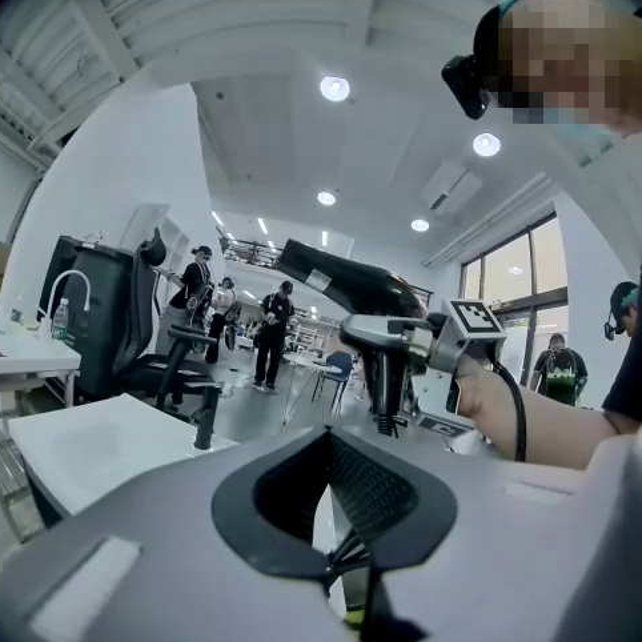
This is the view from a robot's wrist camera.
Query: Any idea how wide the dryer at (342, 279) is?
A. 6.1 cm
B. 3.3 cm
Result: A
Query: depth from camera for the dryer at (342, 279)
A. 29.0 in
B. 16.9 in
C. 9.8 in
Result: C
